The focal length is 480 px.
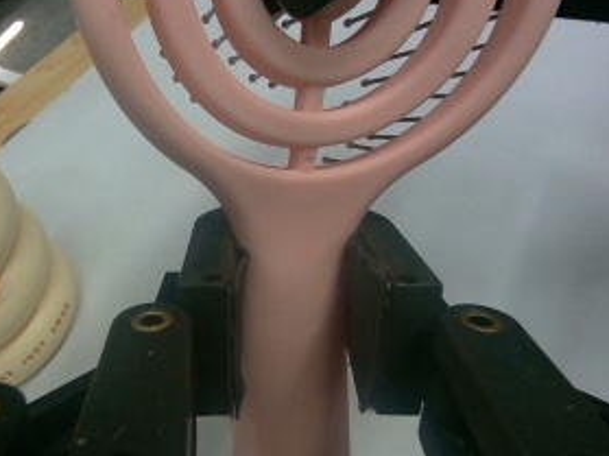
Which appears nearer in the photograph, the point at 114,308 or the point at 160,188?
the point at 114,308

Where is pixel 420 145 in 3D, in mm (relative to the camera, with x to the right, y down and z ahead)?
(18, -13, 79)

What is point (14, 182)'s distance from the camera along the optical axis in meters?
0.326

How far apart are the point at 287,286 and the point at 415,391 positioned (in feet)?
0.093

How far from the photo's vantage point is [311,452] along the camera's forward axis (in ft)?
0.297

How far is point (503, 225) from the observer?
277mm

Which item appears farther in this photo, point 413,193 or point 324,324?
point 413,193

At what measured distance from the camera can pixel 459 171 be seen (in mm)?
303

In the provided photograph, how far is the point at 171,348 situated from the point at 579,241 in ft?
0.854

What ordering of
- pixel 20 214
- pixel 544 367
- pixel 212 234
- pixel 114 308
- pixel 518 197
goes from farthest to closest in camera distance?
pixel 518 197
pixel 114 308
pixel 20 214
pixel 212 234
pixel 544 367

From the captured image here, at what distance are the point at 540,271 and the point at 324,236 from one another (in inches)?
8.39

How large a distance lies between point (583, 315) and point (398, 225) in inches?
3.85

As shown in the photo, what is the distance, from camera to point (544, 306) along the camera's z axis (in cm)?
24.6

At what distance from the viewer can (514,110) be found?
13.08 inches

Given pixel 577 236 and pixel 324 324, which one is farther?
pixel 577 236

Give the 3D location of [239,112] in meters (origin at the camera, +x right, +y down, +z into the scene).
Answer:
(-0.010, -0.017, 0.069)

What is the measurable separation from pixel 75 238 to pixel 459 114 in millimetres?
273

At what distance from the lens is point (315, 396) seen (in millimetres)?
91

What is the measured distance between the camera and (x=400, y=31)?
74 mm

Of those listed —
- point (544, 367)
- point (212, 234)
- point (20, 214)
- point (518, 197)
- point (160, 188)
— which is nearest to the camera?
point (544, 367)

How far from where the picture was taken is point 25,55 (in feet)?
5.088

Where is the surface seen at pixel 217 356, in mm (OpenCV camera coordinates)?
(-15, 21, 77)

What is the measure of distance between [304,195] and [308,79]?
0.058 feet
